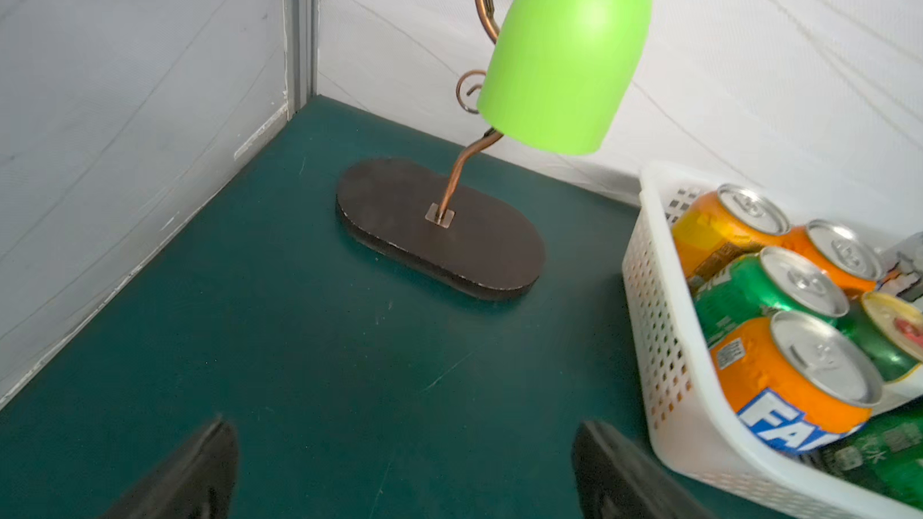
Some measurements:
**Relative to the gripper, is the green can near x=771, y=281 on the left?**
nope

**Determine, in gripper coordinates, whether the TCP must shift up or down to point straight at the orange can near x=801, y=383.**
To aim directly at the orange can near x=801, y=383, the end effector must shift, in its own frame, down.

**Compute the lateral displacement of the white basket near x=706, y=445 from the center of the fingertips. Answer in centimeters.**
My estimate is 18.6 cm right.

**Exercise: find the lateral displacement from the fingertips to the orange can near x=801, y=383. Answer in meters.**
Roughly 0.215 m right for the orange can near x=801, y=383.

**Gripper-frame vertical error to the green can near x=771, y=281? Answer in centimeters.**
The up/down offset of the green can near x=771, y=281 from the tool axis, in the gripper's own frame, is 5.8 cm down.

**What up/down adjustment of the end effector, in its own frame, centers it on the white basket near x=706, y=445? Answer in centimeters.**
The up/down move of the end effector in its own frame that lines it up with the white basket near x=706, y=445 is 13.2 cm down.

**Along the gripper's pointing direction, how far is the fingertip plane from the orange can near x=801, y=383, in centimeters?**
8.7 cm ahead.

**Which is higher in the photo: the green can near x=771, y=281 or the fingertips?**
The green can near x=771, y=281 is higher in the photo.

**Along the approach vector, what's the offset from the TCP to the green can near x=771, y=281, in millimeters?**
150 mm more.

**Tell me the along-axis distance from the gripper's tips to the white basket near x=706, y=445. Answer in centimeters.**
That'd be 9.1 cm.

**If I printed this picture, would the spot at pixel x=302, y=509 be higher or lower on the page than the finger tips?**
In the picture, the spot at pixel x=302, y=509 appears lower than the finger tips.

